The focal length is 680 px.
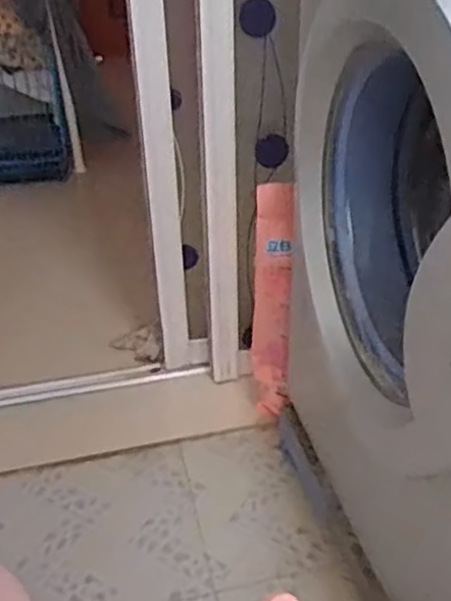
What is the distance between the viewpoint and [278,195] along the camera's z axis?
3.353ft

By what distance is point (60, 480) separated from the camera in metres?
1.079

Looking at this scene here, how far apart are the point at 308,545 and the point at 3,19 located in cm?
196.6

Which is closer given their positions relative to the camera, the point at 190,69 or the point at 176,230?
the point at 190,69

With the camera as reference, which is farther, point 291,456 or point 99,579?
point 291,456

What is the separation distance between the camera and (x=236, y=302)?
3.996 feet

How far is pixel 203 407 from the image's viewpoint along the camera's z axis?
128.5 cm

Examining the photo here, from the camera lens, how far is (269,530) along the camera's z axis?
39.22 inches

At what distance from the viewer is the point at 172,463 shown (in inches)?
44.17

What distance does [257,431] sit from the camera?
1.215 m

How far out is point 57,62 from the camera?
7.026 ft

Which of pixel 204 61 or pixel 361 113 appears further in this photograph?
pixel 204 61

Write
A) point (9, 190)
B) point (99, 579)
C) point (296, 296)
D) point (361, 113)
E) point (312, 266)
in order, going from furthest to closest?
1. point (9, 190)
2. point (296, 296)
3. point (99, 579)
4. point (312, 266)
5. point (361, 113)

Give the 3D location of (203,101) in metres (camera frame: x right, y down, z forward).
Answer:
(-0.032, -0.301, 1.026)

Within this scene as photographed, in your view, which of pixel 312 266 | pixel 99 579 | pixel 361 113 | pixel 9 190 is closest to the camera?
pixel 361 113

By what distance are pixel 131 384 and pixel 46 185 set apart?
1.126 m

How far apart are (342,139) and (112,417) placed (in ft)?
2.386

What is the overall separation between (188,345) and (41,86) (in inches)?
57.52

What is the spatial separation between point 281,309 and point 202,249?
0.192 metres

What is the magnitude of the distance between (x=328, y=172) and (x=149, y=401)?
0.671 meters

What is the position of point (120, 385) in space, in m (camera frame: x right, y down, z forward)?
(-0.191, 0.156, 1.263)

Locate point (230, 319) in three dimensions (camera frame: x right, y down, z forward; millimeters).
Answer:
(9, 35, 1234)

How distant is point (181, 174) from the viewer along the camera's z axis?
114.7 cm
